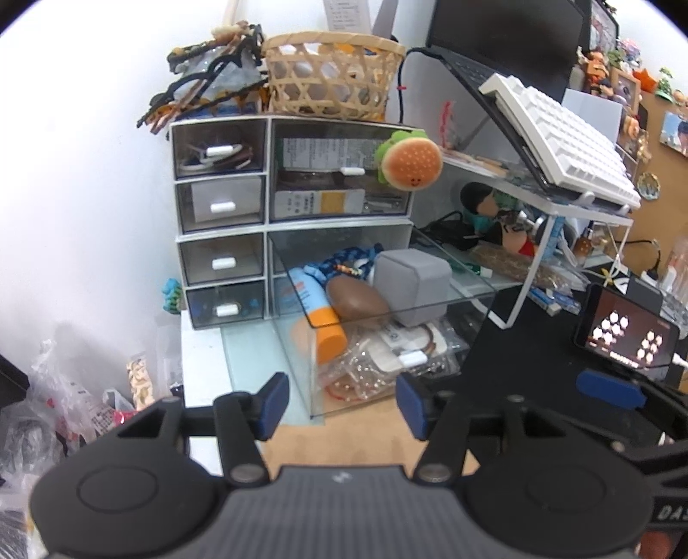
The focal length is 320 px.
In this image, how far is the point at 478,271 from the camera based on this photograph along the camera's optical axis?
0.414 meters

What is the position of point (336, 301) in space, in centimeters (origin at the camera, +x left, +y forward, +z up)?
(0.3, 23.7, 0.1)

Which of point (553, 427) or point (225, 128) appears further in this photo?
point (225, 128)

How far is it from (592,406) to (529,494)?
11.30 inches

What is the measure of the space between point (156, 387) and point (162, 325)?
0.089 meters

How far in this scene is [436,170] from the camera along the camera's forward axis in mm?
258

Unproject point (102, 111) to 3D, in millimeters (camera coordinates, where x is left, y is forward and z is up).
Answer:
(278, 238, 223)

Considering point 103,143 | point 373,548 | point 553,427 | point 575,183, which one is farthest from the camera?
point 103,143

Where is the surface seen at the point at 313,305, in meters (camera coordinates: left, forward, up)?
(0.022, 0.245, -0.002)

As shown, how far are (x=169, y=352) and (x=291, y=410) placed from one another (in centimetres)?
24.6

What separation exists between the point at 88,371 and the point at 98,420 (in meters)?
0.114

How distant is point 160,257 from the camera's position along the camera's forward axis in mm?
375

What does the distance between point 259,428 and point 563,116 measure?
0.415 m

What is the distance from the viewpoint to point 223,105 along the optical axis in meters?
0.222

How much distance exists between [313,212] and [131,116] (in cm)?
25.9

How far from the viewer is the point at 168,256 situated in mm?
379

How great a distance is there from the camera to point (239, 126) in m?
0.202

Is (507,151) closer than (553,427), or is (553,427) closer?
(553,427)

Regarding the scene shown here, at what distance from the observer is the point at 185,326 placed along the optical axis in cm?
28.0

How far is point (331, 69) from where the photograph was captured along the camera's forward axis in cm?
18.2

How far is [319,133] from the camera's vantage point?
234mm

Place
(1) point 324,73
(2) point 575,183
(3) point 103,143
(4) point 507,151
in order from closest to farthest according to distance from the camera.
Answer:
(1) point 324,73 → (2) point 575,183 → (3) point 103,143 → (4) point 507,151

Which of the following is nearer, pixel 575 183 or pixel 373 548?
pixel 373 548
